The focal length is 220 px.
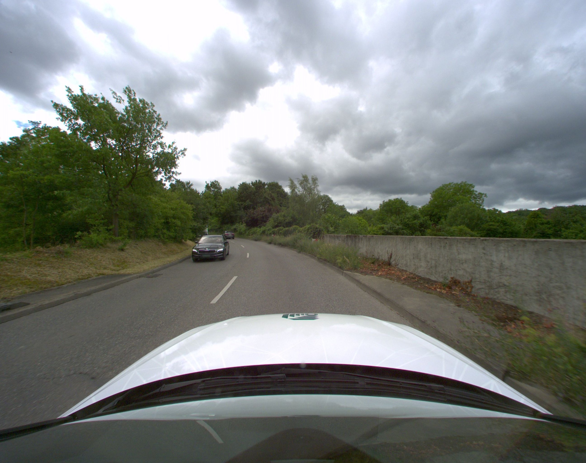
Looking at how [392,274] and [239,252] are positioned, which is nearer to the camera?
[392,274]

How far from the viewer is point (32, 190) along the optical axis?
12138 millimetres

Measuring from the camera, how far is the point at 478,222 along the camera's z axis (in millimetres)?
41950

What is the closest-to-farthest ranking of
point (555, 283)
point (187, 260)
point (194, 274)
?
point (555, 283) < point (194, 274) < point (187, 260)

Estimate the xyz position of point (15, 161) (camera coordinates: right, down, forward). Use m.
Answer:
(-8.81, -2.11, 6.86)

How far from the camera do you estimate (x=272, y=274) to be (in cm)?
809

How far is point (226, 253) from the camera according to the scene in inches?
536

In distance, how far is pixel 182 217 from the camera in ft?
60.5

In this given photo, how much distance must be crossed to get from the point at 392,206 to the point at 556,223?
38.4 m

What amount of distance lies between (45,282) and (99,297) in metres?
2.45

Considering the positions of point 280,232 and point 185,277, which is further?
point 280,232

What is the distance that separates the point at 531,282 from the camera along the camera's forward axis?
3405 millimetres

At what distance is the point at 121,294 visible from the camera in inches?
233

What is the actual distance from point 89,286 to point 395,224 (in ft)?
131

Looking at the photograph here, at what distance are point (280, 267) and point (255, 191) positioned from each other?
4837cm

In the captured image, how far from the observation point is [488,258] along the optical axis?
412 centimetres

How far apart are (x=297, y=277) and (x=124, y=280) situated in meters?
5.79

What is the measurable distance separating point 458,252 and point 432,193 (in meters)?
72.7

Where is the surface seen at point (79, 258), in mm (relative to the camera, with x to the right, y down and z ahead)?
(-8269, 1065, 8337)

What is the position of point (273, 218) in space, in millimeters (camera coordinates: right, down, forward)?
(-3638, -1733, 34457)

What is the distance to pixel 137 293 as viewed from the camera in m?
5.90

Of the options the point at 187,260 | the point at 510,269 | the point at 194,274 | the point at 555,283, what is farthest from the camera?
the point at 187,260

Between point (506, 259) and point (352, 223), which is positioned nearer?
point (506, 259)
